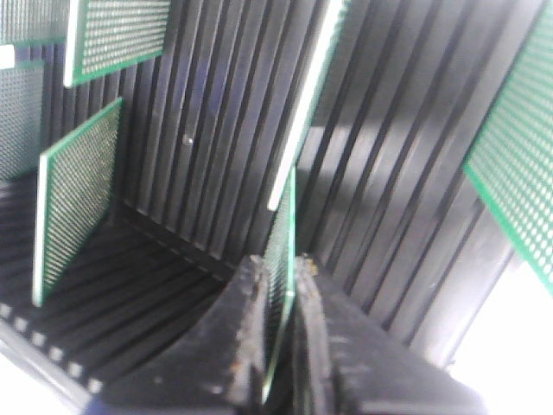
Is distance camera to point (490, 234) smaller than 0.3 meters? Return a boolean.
true
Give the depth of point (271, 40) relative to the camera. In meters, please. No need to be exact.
0.16 meters
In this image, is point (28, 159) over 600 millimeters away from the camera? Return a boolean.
false
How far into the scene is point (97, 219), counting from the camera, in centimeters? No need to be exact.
20 centimeters
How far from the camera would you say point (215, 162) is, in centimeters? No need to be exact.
19 centimeters
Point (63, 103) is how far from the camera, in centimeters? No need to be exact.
22 centimeters
